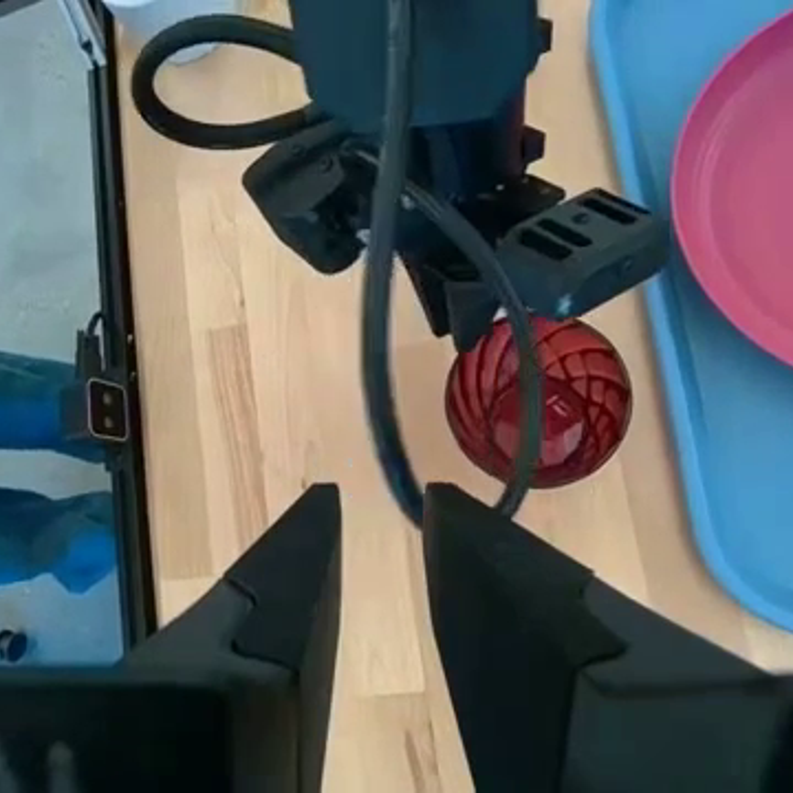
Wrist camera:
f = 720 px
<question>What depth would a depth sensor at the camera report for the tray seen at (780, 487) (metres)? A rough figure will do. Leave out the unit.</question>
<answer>0.40</answer>
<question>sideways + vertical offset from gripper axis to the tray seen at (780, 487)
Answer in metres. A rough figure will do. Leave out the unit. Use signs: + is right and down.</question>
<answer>+0.26, +0.13</answer>
